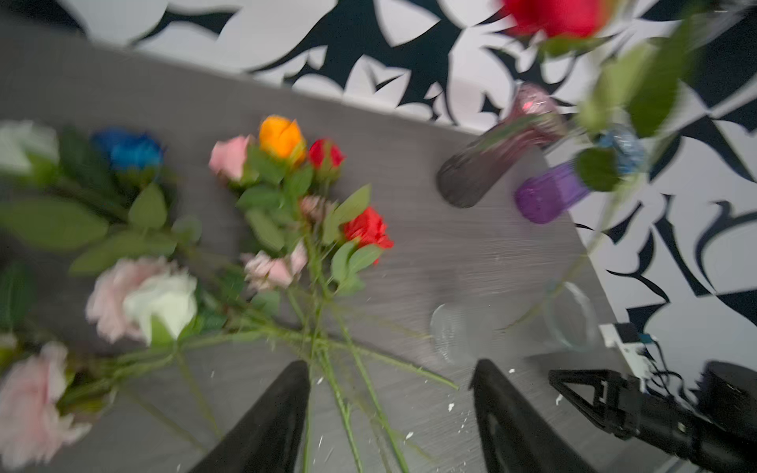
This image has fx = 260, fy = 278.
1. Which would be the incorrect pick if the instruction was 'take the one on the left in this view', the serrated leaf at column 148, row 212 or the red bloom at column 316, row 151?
the red bloom
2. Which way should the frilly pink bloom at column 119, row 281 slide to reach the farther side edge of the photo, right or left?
right
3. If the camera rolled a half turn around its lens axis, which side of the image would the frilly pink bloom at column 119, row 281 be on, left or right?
right
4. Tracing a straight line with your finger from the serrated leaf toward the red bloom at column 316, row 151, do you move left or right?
right
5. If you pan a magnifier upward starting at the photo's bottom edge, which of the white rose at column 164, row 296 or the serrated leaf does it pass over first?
the white rose
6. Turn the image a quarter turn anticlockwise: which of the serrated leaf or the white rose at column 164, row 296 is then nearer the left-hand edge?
the serrated leaf
